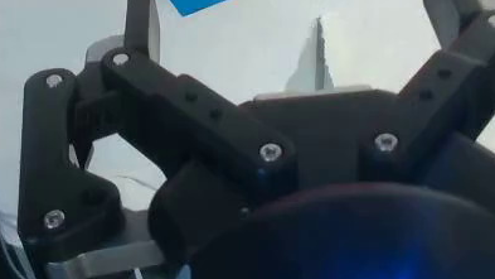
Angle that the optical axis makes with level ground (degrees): 39
